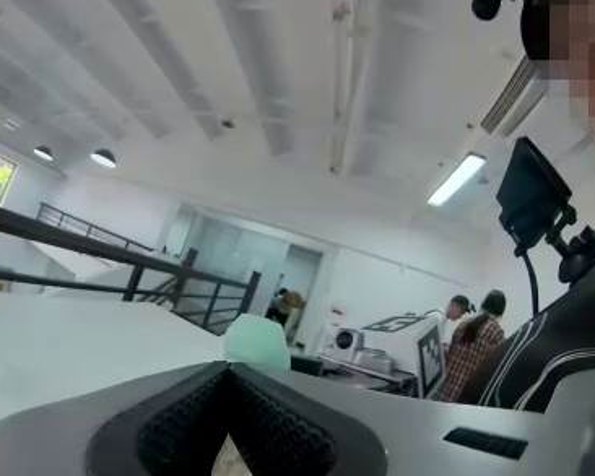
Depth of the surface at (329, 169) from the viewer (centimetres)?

465.9 centimetres

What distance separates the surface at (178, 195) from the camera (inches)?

183.7 inches

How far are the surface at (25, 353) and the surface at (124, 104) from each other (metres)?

5.156 metres

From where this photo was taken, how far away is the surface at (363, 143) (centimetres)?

391.0 centimetres

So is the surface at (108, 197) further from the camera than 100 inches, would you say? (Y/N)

Y

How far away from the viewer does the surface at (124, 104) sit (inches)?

142.8 inches

